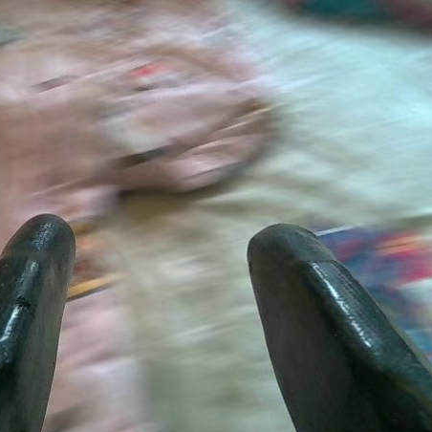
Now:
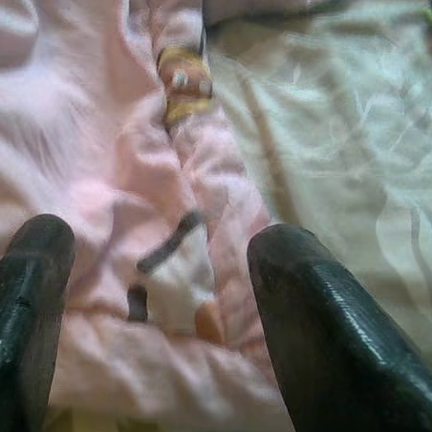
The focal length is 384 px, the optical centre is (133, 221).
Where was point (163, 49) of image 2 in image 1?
hidden
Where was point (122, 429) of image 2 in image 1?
out of view
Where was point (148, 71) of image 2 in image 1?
hidden
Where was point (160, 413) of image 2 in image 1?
out of view
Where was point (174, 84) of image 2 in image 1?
hidden
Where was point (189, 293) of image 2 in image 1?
out of view
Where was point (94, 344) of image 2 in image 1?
out of view
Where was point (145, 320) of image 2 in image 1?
out of view
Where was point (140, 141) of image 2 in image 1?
hidden
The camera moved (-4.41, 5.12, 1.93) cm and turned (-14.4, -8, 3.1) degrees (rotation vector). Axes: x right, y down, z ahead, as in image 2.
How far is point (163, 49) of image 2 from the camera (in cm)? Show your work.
Same point in image 1: hidden, so can't triangulate
Depth: about 27.2 cm
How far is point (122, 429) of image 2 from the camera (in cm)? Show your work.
Same point in image 1: out of view, so can't triangulate
Depth: about 19.5 cm
